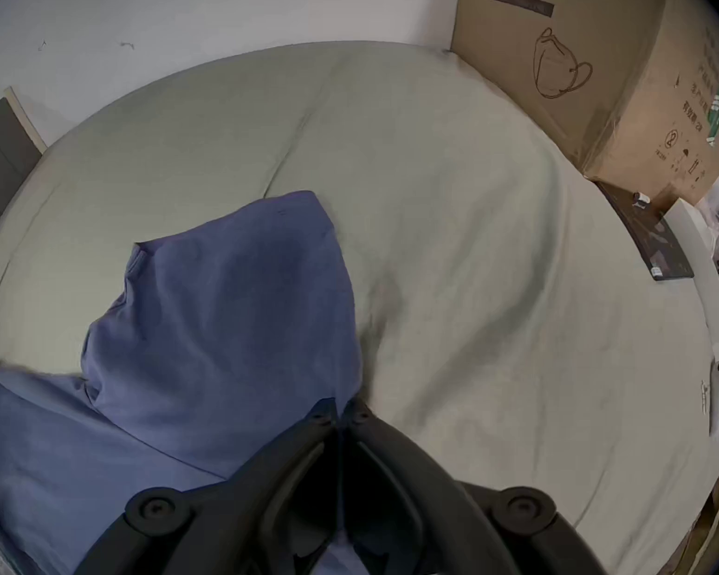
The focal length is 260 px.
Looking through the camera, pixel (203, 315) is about 142 mm away.
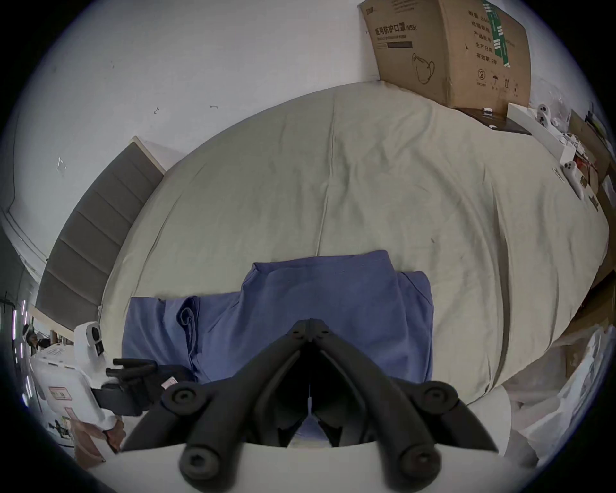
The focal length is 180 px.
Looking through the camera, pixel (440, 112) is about 320 mm away.
